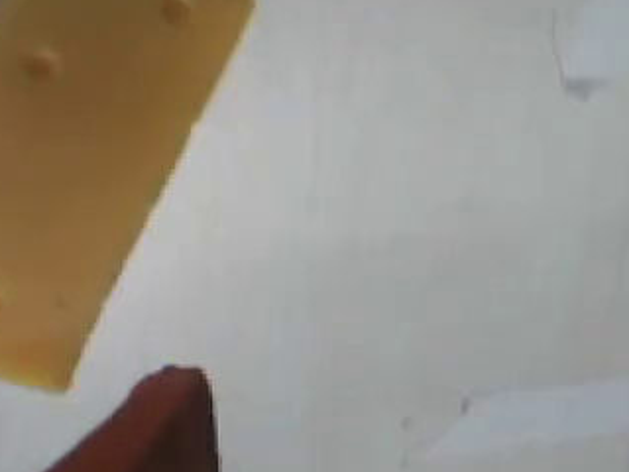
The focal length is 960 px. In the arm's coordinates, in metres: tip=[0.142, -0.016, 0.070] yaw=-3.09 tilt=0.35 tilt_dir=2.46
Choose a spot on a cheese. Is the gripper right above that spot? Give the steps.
Cheese: at (0, 203)
Going straight down, the gripper lands at: (324, 126)
Gap right in the picture ~ -0.051 m
Gap up in the picture ~ 0.018 m (measured parallel to the ground, though from here the point appears below the landing spot)
Picture right, in the arm's axes = (cos(yaw), sin(yaw)) = (cos(-3.09), sin(-3.09)) = (-0.999, -0.052)
Picture up, in the arm's axes = (-sin(yaw), cos(yaw)) = (0.052, -0.999)
Move = gap right * picture right + gap up * picture up = -0.051 * (-0.999, -0.052) + 0.018 * (0.052, -0.999) = (0.052, -0.015) m
Goal = tip + move = (0.142, -0.016) + (0.052, -0.015) = (0.194, -0.031) m
Distance to move = sqrt(0.052**2 + (-0.015)**2) = 0.054 m
Lined up (within 0.02 m)? 0.054 >= 0.02, so no
